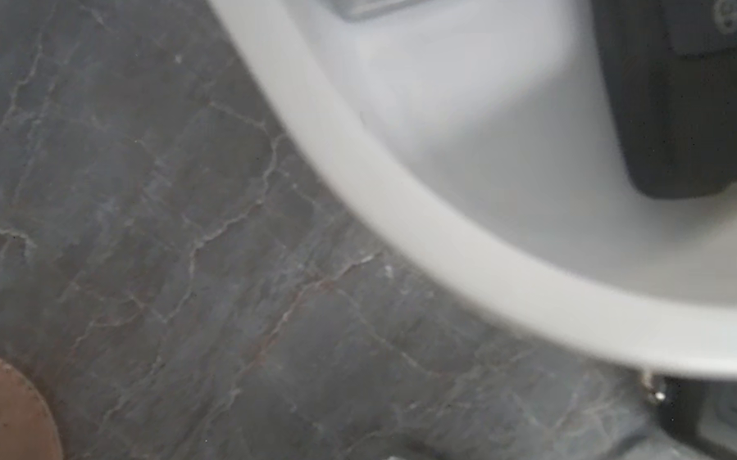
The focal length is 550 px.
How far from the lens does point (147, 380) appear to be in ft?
0.38

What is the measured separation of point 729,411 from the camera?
91 mm

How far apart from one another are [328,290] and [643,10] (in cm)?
7.5

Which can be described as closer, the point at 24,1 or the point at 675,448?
the point at 675,448

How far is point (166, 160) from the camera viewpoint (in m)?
0.12

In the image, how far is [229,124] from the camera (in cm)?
12.2

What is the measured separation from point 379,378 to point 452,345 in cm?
1.6

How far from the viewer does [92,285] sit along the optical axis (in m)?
0.12

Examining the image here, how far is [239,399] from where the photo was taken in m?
0.11

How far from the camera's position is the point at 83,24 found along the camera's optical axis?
127mm

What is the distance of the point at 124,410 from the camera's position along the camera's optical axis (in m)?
0.12

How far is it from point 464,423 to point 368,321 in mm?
28

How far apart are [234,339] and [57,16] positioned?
78 mm

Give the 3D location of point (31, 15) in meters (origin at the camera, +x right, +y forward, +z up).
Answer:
(-0.074, 0.129, 0.043)

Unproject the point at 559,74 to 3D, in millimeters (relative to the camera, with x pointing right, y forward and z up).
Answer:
(39, 115, 29)

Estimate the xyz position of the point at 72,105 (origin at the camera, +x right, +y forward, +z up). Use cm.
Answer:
(-6.4, 12.5, 2.4)

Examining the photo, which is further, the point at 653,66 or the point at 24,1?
the point at 24,1

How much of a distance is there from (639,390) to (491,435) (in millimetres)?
31

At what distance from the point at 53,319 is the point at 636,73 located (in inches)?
4.90

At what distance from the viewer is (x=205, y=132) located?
0.12 meters
